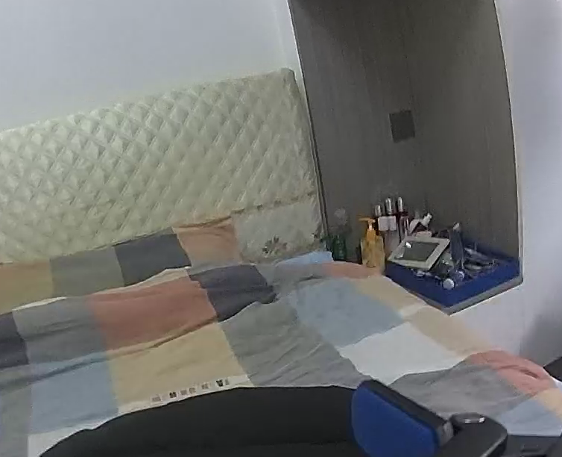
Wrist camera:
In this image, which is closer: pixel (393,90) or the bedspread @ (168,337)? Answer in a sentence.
The nearer one is the bedspread @ (168,337).
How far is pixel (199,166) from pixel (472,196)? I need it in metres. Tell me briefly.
About 0.79 metres apart.
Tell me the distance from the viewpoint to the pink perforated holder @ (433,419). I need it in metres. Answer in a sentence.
I can't find the pink perforated holder in this picture.
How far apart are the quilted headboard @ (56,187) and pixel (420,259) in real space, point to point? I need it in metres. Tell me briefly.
Roughly 0.98 metres.
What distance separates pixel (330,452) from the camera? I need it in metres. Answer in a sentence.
I'd say 0.45 metres.
